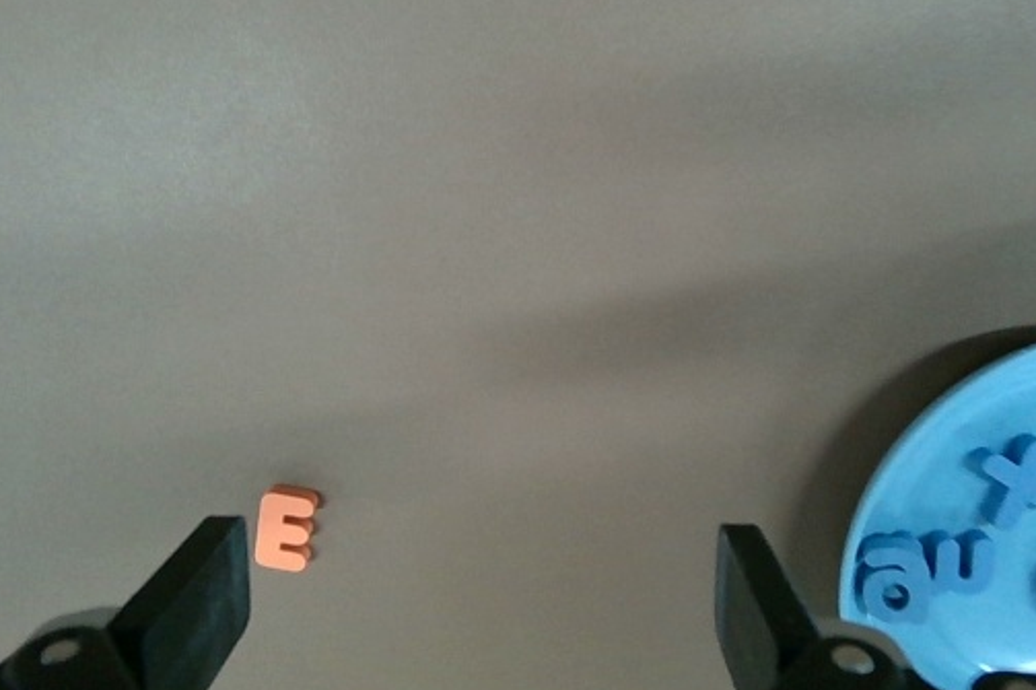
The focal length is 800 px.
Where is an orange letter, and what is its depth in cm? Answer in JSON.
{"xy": [287, 509], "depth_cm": 30.7}
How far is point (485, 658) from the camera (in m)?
0.327
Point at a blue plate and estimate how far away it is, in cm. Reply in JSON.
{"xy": [1018, 534], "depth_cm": 31.0}
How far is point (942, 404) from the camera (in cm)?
27.9
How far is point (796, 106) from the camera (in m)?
0.287
